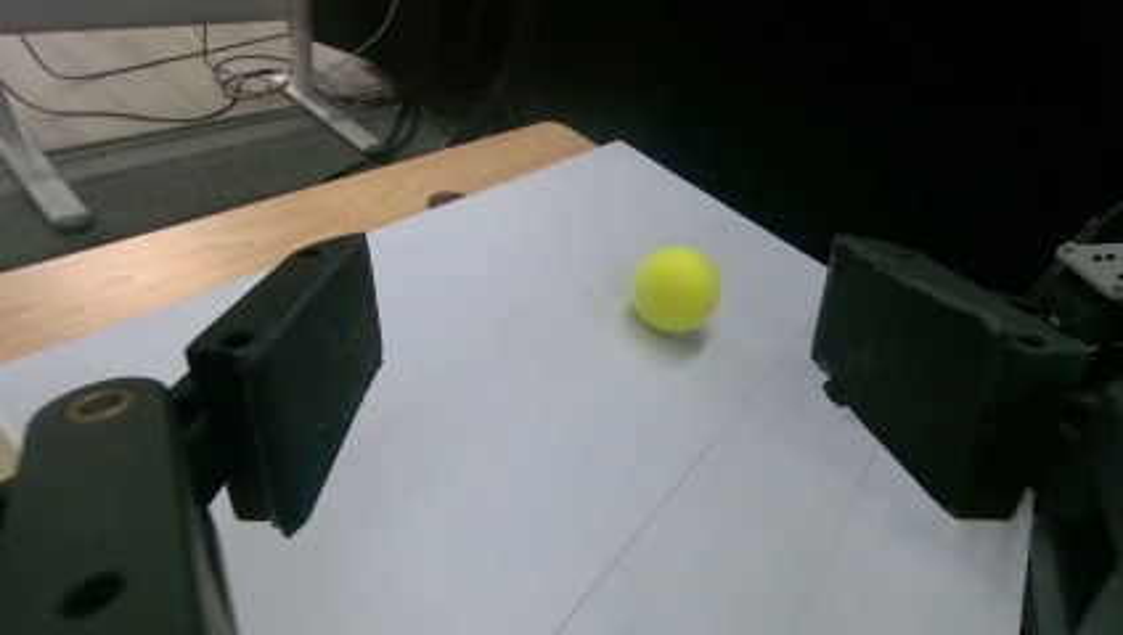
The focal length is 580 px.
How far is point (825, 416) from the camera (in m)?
0.436
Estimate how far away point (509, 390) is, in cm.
37.7
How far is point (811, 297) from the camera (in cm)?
55.4
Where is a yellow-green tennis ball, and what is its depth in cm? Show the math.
Pixel: (676, 292)
Edges: (634, 289), (719, 289)
Apparent size = 719 − 634 = 85 px
True size ≈ 6.3 cm
Depth = focal length × true size / apparent size = 580 × 6.3 / 85 = 43.0 cm
